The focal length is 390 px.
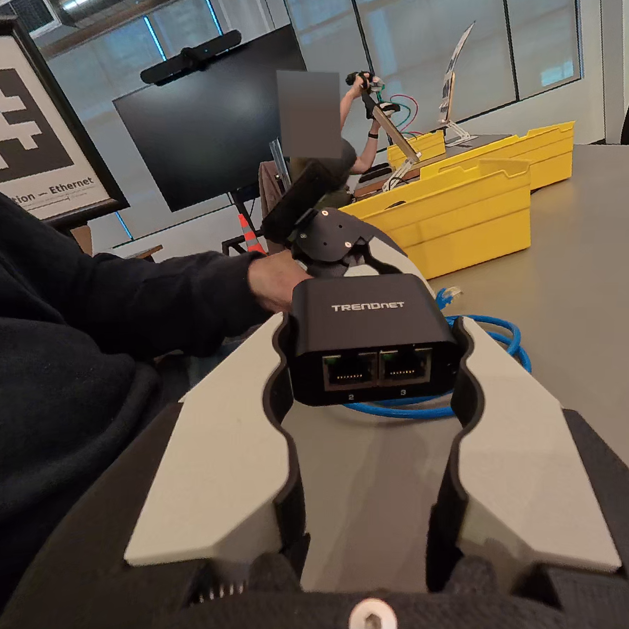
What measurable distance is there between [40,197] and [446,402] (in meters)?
0.81

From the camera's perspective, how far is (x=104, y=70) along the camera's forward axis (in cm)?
507.8

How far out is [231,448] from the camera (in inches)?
3.16

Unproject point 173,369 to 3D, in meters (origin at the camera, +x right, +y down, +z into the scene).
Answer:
(-0.156, 0.072, 0.482)

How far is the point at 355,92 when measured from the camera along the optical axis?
173.2cm

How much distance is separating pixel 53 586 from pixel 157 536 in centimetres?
1.4

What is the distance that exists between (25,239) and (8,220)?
1.9cm

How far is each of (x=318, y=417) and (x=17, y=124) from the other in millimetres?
779

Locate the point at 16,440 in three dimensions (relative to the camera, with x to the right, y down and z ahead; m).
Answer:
(-0.179, 0.082, 0.265)

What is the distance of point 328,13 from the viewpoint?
4.63 m

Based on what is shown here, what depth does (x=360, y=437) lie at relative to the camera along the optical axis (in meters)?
0.27

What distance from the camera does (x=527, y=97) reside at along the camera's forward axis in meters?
4.51

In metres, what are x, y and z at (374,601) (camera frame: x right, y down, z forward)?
(0.008, 0.039, 0.047)

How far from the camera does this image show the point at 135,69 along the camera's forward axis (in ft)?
16.52

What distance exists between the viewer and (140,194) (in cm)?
550.1

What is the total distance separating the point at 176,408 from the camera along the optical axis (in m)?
0.09
